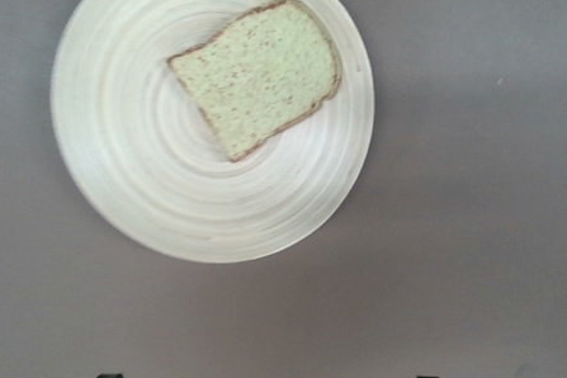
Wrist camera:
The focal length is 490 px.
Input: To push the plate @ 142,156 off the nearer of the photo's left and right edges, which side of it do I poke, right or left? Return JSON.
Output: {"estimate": "right"}
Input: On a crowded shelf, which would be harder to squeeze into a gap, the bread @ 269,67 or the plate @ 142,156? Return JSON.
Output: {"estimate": "the plate"}
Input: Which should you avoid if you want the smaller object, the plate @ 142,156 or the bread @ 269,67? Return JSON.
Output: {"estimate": "the plate"}
